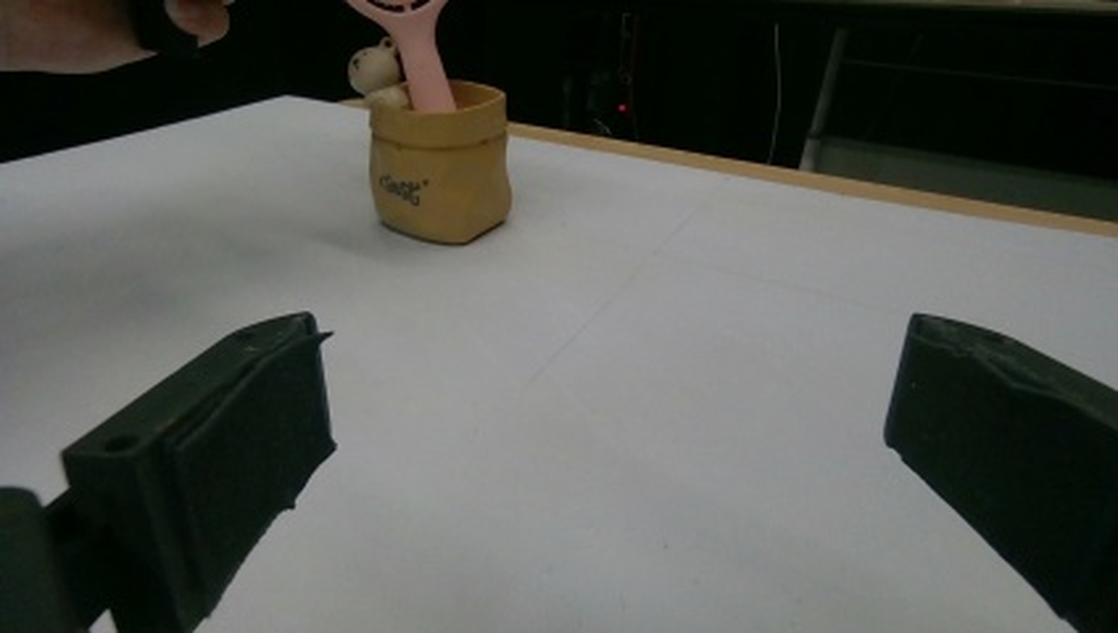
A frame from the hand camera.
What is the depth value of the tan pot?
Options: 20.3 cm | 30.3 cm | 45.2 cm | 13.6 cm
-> 30.3 cm
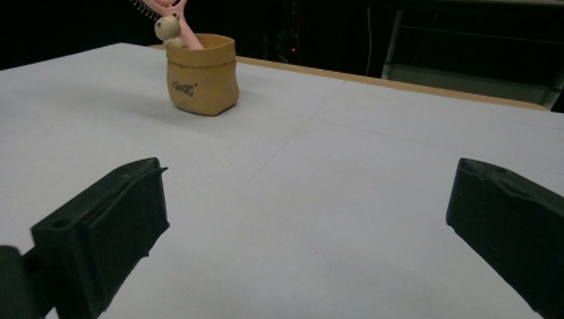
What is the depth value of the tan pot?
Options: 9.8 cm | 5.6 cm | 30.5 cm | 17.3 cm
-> 30.5 cm
